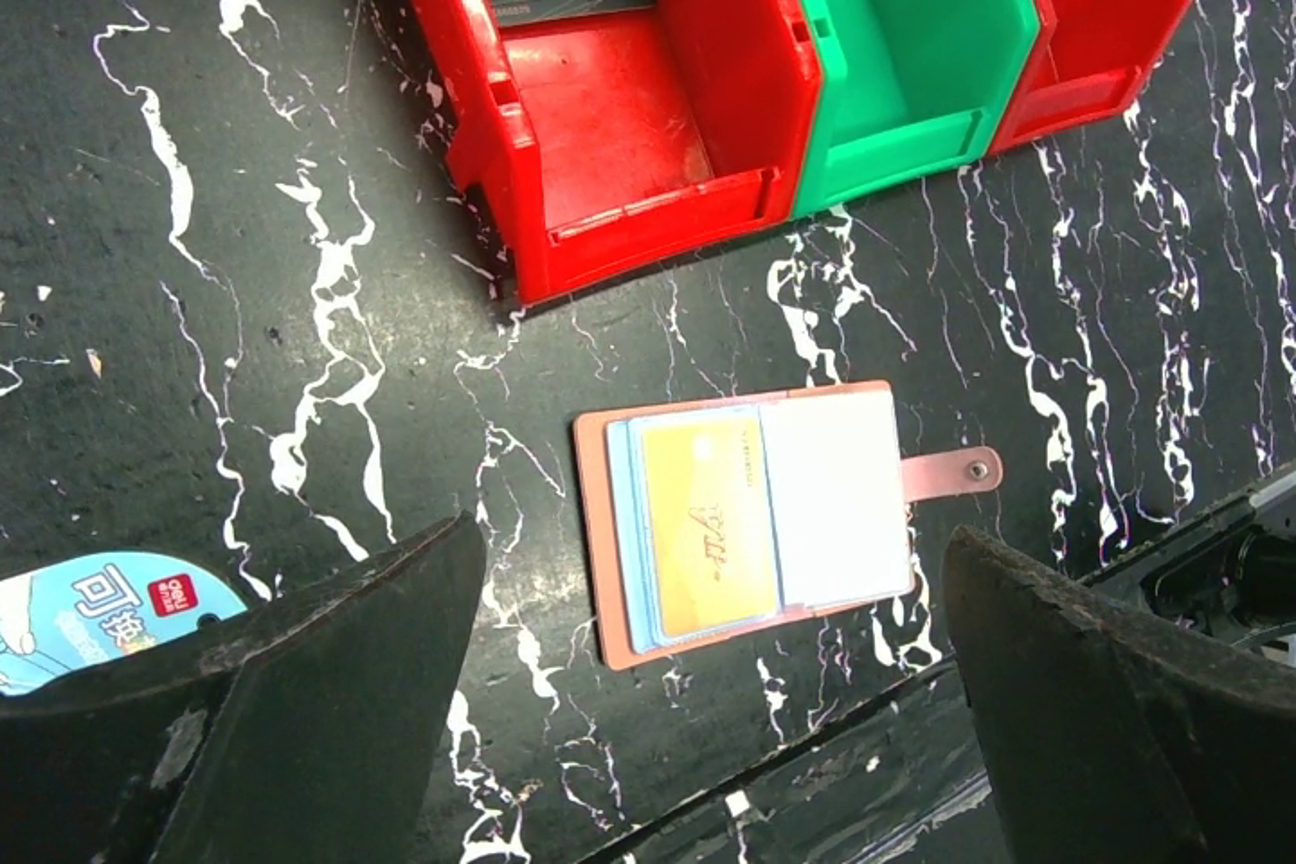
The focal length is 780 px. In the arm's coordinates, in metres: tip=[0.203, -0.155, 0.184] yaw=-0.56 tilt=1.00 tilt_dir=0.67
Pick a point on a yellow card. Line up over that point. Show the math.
Yellow card: at (702, 458)
Spot straight below the gripper: (501, 500)
Offset right in the image ≈ 0.080 m
Offset up in the image ≈ 0.017 m
Image right, in the arm's axes = (cos(yaw), sin(yaw)) = (cos(-0.56), sin(-0.56)) = (0.847, -0.531)
Image up, in the arm's axes = (-sin(yaw), cos(yaw)) = (0.531, 0.847)
Move = offset right * image right + offset up * image up = 0.080 * (0.847, -0.531) + 0.017 * (0.531, 0.847) = (0.077, -0.028) m
Target = tip + move = (0.203, -0.155) + (0.077, -0.028) = (0.280, -0.183) m
Distance to move = sqrt(0.077^2 + (-0.028)^2) = 0.082 m
Lined up to begin with (within 0.02 m)? 0.082 >= 0.02, so no
